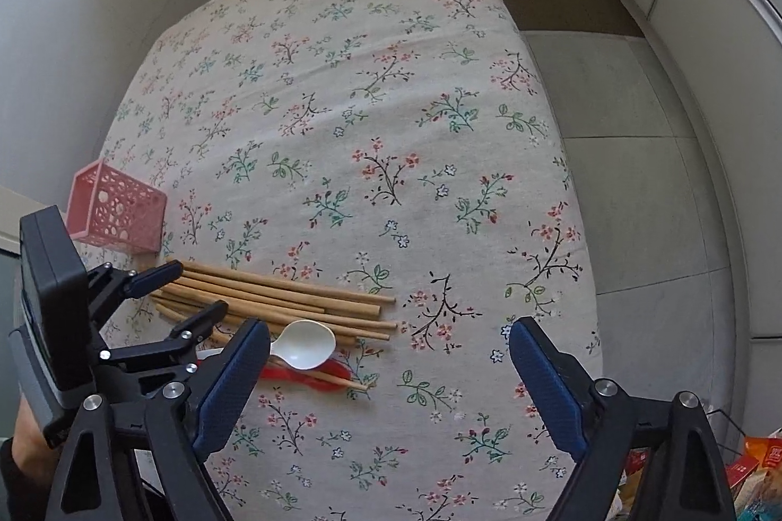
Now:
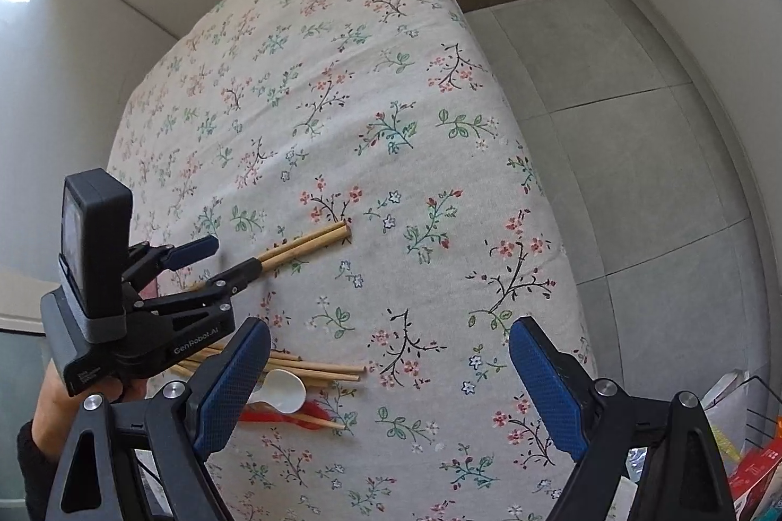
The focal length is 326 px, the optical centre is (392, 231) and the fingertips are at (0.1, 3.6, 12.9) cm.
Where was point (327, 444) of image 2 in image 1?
[337, 408]
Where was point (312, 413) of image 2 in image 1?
[331, 370]
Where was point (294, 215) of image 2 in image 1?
[343, 169]
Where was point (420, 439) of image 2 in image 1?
[441, 407]
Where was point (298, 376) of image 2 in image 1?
[327, 327]
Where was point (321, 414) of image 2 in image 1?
[342, 372]
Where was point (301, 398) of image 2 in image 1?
[325, 351]
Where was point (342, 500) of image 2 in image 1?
[340, 472]
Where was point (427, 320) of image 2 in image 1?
[467, 286]
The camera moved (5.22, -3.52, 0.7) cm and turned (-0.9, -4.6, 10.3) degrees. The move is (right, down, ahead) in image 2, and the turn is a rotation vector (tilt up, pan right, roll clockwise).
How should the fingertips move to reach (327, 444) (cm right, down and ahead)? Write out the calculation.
In image 1: (337, 408)
Lens distortion: too large to triangulate
Estimated depth ≈ 21.6 cm
Right of the camera ≈ -5.2 cm
Down from the camera ≈ 16.9 cm
From the fingertips = (right, down, depth) − fingertips = (-5.2, 16.9, 21.6) − (0.1, 3.6, 12.9) = (-5.3, 13.3, 8.7) cm
Is that point where the fingertips would close? no
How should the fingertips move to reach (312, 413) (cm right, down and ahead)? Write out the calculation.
In image 1: (331, 370)
Lens distortion: too large to triangulate
Estimated depth ≈ 21.2 cm
Right of the camera ≈ -5.9 cm
Down from the camera ≈ 13.6 cm
From the fingertips = (right, down, depth) − fingertips = (-5.9, 13.6, 21.2) − (0.1, 3.6, 12.9) = (-6.0, 10.0, 8.3) cm
Is that point where the fingertips would close? no
